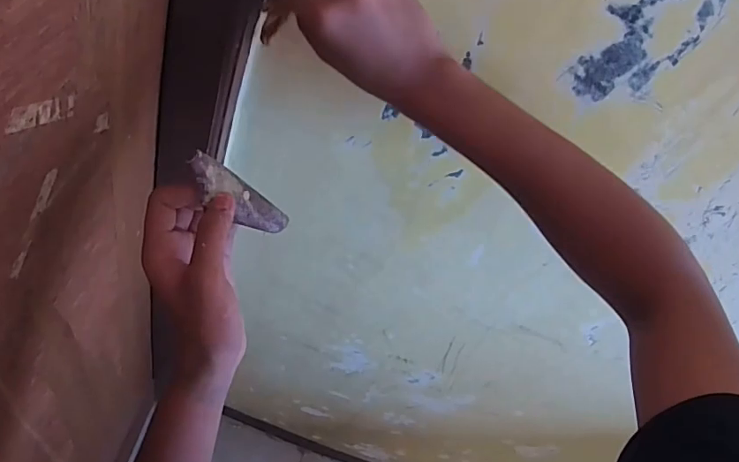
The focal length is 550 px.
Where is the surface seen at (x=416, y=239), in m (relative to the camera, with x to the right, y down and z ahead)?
(0.058, 0.010, 0.666)

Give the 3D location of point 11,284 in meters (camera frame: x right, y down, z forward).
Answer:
(-0.266, 0.038, 0.340)

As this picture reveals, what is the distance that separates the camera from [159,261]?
0.355 meters

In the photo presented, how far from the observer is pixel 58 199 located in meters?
0.373

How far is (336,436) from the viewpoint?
1302mm

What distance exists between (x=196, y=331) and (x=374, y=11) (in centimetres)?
25.3

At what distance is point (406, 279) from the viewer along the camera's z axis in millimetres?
735

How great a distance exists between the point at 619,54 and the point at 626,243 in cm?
16.7

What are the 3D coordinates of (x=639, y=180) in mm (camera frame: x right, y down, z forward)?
(276, -53, 505)

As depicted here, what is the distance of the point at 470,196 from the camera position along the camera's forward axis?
0.595m

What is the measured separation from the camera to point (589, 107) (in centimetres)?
46.7

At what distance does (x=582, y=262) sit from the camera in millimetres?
393

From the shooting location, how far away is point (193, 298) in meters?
0.349

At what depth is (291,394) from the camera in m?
1.177
